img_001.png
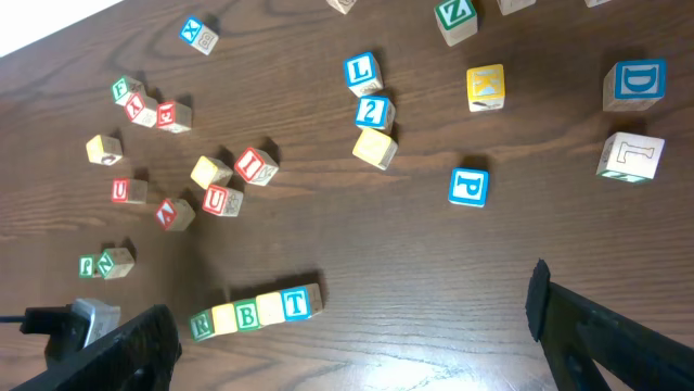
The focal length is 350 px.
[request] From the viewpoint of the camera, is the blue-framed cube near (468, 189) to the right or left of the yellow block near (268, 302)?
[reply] Right
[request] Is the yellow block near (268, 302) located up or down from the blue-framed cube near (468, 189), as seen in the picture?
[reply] Down
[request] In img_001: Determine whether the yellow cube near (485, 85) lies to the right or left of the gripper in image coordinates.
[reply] Right
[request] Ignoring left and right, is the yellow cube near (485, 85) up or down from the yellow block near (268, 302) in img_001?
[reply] Up
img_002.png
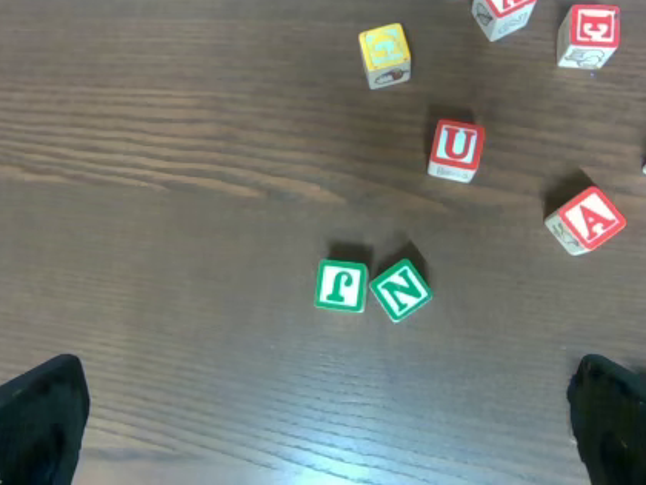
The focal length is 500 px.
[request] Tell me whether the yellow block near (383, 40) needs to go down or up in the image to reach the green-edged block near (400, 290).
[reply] Down
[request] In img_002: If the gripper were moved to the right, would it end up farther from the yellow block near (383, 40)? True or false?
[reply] False
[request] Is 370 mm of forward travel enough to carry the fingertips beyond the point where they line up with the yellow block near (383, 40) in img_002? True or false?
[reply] True
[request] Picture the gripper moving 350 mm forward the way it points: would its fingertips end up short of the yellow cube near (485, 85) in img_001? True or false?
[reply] False
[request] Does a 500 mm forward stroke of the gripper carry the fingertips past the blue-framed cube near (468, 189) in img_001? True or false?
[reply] True
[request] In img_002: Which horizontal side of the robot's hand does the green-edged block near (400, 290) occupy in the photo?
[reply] Right
